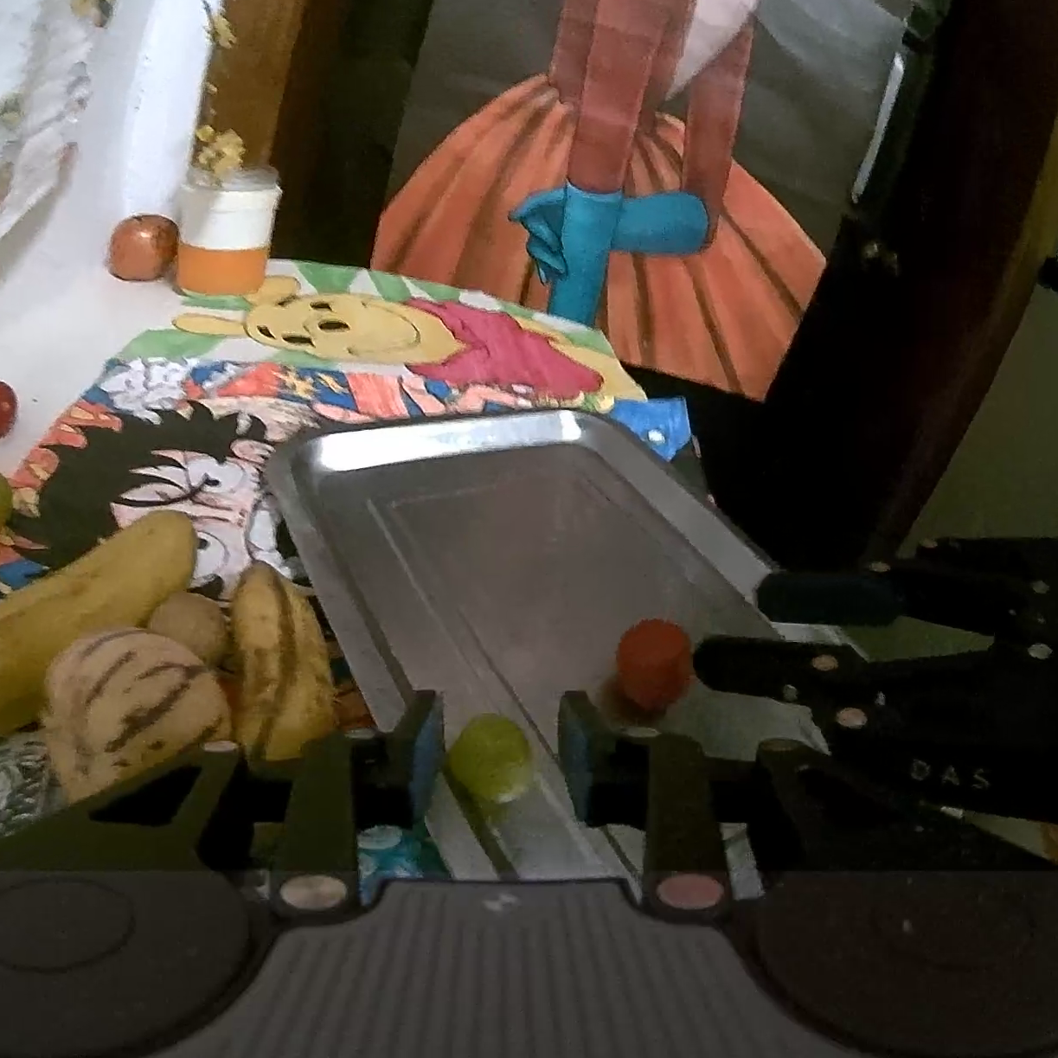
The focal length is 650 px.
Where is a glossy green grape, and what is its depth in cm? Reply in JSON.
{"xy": [491, 755], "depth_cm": 17.5}
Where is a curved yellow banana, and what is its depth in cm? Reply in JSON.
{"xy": [38, 632], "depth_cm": 14.6}
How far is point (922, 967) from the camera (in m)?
0.041
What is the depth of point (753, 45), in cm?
56.7
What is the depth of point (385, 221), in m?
0.708
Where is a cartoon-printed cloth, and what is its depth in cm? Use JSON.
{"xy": [338, 382], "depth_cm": 35.7}
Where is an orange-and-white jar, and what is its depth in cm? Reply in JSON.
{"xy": [228, 238], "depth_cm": 42.3}
